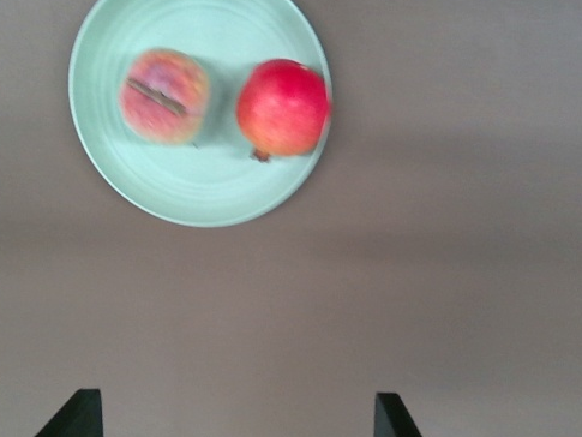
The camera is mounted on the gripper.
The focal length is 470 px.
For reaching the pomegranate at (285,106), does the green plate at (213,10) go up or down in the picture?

Down.

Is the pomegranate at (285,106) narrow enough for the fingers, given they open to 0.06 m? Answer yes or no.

No.

